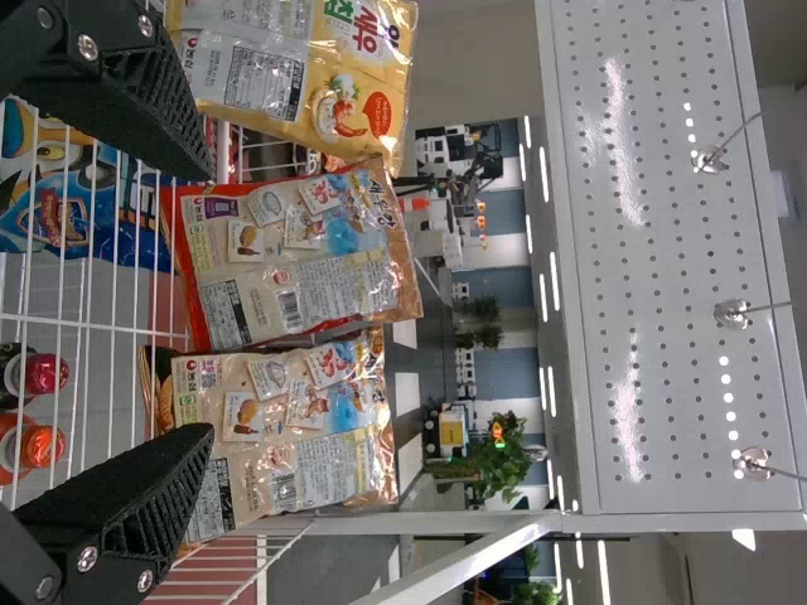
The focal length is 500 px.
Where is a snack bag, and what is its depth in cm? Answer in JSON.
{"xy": [298, 255], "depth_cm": 45.5}
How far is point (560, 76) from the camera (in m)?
0.490
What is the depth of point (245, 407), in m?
0.411
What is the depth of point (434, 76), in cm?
212.6
